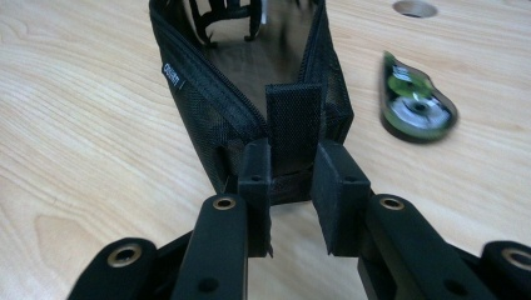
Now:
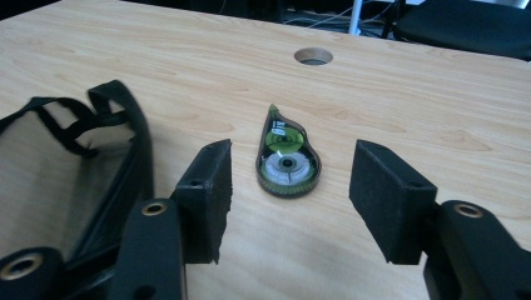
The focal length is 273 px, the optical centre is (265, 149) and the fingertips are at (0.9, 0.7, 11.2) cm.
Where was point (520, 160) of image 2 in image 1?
out of view
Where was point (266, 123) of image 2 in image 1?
[381, 68]
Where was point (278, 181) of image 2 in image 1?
[414, 123]
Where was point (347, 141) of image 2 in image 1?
[472, 95]
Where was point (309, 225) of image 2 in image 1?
[447, 171]
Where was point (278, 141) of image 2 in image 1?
[403, 85]
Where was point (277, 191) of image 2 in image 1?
[412, 134]
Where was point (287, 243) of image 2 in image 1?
[427, 186]
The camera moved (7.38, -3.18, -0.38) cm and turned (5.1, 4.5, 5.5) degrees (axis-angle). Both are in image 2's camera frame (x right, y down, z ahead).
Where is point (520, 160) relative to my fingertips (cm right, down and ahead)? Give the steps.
Match in image 1: out of view, so can't triangulate
Estimated depth ≈ 21.6 cm
Right of the camera ≈ 20.4 cm
Down from the camera ≈ 0.9 cm
From the fingertips = (right, down, depth) − fingertips = (20.4, 0.9, 21.6) − (0.9, 0.7, 11.2) = (19.5, 0.2, 10.4) cm
Between the fingers? no
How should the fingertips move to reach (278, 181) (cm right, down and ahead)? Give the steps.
Match in image 1: (414, 123)
Lens distortion: small
With the camera's turn undone = (414, 123) rotated by (-5.1, -4.5, -5.5) degrees = (385, 135)
Parallax in x = 385 − 278 = 107 px
Pixels from centre = 385 − 265 = 120 px
Depth = (focal length × move right − pixels from centre × move ahead) / parallax = (273 × 7.38 − 120 × (-0.38)) / 107 = (2014.74 − (-45.6)) / 107 = 2060.34 / 107 = 19.3 cm
Right of the camera = (x − centre x) × depth / focal length = (278 − 265) × 19.3 / 273 = 0.9 cm
Down from the camera = (y − centre y) × depth / focal length = (181 − 149) × 19.3 / 273 = 2.3 cm
From the fingertips = (right, down, depth) − fingertips = (0.9, 2.3, 19.3) − (0.9, 0.7, 11.2) = (0.0, 1.6, 8.1) cm
Between the fingers? no
